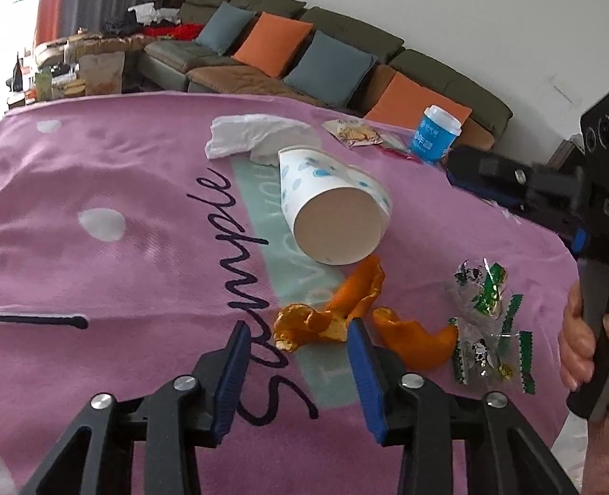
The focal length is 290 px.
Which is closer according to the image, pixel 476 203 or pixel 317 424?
pixel 317 424

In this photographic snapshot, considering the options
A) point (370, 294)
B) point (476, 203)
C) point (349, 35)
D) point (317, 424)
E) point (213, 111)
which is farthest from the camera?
point (349, 35)

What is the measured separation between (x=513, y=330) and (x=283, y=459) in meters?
0.224

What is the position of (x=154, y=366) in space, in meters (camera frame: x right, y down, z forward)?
(-0.064, 0.050, 0.105)

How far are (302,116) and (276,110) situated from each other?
3.4cm

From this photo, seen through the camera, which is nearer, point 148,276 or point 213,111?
point 148,276

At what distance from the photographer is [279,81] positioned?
1452mm

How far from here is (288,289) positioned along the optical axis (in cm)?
15.9

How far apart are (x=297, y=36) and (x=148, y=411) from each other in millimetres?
1810

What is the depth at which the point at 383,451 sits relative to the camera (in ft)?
0.363

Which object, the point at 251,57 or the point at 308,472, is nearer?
the point at 308,472

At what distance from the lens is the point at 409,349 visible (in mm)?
141

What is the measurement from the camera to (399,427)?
6.2 centimetres

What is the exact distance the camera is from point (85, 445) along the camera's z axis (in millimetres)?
46

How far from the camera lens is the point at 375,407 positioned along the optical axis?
72mm

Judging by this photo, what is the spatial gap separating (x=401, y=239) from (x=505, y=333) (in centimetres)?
11.3

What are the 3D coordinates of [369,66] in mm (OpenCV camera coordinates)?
(336, -929, 1264)

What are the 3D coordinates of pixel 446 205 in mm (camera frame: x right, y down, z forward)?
(166, -49, 309)

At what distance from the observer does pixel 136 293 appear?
0.403ft

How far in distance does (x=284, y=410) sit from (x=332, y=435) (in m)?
0.025

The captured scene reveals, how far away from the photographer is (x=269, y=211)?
7.71 inches

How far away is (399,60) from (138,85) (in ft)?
5.760

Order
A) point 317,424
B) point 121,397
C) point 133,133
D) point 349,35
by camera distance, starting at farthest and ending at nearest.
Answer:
point 349,35, point 133,133, point 317,424, point 121,397
